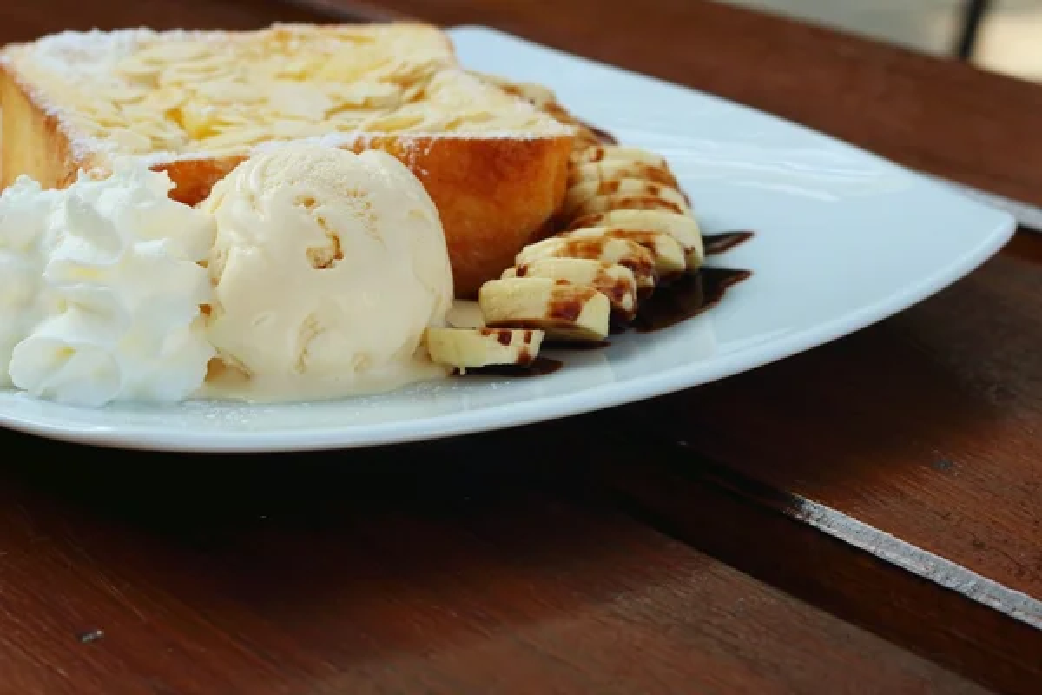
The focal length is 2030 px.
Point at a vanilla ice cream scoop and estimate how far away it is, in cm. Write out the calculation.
Location: (325, 271)
Opposite edges: (301, 146), (349, 393)
Size in pixels = √((349 - 301)² + (393 - 146)²) = 252 px
Real size ≈ 5.7 cm
Distance = focal length · real size / size in pixels = 2030 · 5.7 / 252 = 45.9 cm
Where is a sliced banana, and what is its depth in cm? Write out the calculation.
Location: (653, 223)
Opposite edges: (579, 218), (700, 240)
Size in pixels = √((700 - 579)² + (240 - 218)²) = 123 px
Real size ≈ 3.2 cm
Distance = focal length · real size / size in pixels = 2030 · 3.2 / 123 = 52.8 cm
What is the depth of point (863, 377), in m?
0.506
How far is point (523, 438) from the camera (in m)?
0.466
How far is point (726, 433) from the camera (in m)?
0.475
